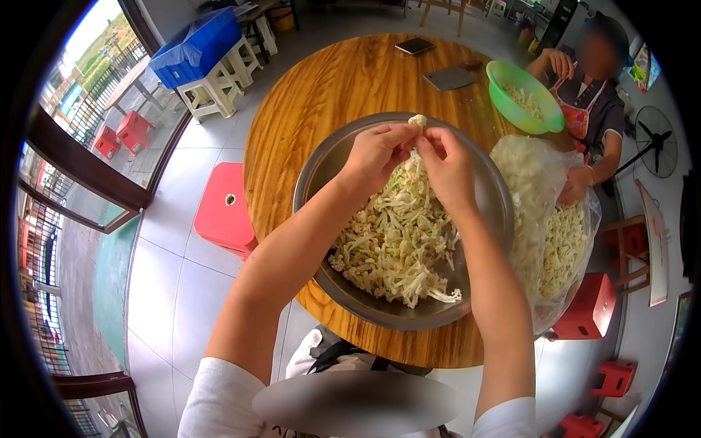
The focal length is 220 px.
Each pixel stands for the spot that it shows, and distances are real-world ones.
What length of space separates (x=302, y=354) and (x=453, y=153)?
515 millimetres

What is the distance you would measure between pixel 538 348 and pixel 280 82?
1.934 m

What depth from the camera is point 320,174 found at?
1.117 feet

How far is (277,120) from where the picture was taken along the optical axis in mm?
495

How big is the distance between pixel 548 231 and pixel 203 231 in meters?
1.537

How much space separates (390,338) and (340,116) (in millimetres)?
492

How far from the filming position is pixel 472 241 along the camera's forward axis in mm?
249

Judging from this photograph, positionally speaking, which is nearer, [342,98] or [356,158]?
[356,158]

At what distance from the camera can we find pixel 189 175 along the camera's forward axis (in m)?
1.225

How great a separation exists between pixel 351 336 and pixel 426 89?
0.639 m

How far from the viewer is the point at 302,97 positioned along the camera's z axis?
1.697 feet

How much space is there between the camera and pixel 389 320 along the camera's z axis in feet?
0.903

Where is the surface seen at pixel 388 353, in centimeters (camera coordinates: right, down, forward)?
(5.7, 22.9, 35.3)

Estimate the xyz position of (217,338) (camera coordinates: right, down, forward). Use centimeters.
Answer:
(-15.7, 12.7, 19.2)

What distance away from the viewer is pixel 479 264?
24.7 cm

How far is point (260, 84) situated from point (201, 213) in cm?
122.0

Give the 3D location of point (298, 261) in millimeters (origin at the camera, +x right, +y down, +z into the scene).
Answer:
(-69, 42, 255)

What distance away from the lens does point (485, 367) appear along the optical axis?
229 millimetres

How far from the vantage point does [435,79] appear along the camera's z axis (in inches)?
21.41
